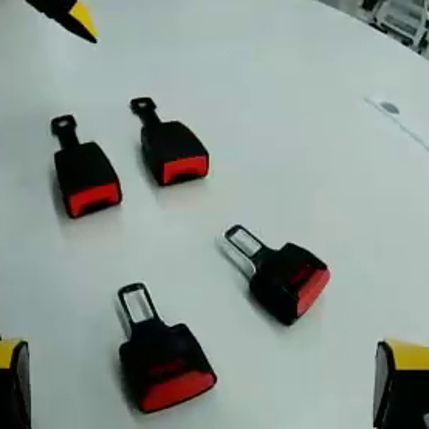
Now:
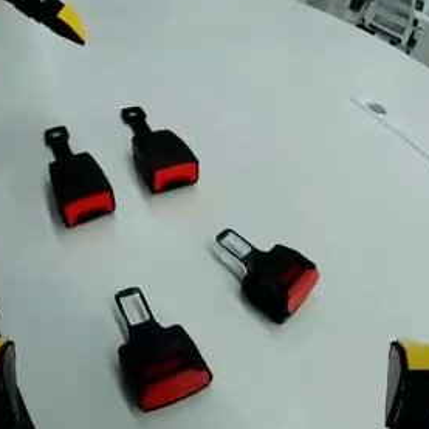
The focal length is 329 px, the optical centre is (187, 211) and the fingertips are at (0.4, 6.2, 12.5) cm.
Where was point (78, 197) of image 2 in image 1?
[83, 188]
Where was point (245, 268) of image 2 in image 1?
[254, 267]
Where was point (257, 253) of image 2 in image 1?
[267, 251]
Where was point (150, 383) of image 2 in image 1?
[152, 383]
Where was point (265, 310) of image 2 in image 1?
[273, 311]
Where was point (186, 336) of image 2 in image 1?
[191, 336]
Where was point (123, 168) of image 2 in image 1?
[131, 159]
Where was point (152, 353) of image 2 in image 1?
[156, 353]
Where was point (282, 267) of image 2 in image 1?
[292, 266]
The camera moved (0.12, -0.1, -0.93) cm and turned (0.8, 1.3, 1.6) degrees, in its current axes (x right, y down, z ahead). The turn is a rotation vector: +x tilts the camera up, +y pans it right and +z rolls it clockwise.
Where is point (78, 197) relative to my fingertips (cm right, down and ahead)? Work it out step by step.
In image 1: (83, 188)
Lens distortion: small
Corrected for the turn = (83, 188) rotated by (-0.8, -1.3, -1.6) degrees = (74, 195)
Shift in x = 74 - 78 = -4 px, too small to triangulate
Estimated depth ~ 27.9 cm
Right of the camera ~ -9.6 cm
Down from the camera ~ -1.2 cm
Offset = (right, down, depth) - fingertips = (-9.6, -1.2, 27.9) - (0.4, 6.2, 12.5) = (-10.0, -7.4, 15.4) cm
Would the fingertips close on that exact spot? no
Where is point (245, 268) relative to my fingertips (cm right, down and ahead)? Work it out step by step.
In image 1: (254, 267)
Lens distortion: small
Corrected for the turn = (254, 267) rotated by (-0.8, -1.3, -1.6) degrees = (248, 270)
Shift in x = 248 - 245 = 3 px, too small to triangulate
Estimated depth ~ 26.4 cm
Right of the camera = (x - centre x) * depth / focal length = (245 - 187) * 26.4 / 329 = 4.7 cm
Down from the camera = (y - centre y) * depth / focal length = (268 - 211) * 26.4 / 329 = 4.6 cm
Offset = (right, down, depth) - fingertips = (4.7, 4.6, 26.4) - (0.4, 6.2, 12.5) = (4.3, -1.6, 13.9) cm
Would the fingertips close on that exact spot? no
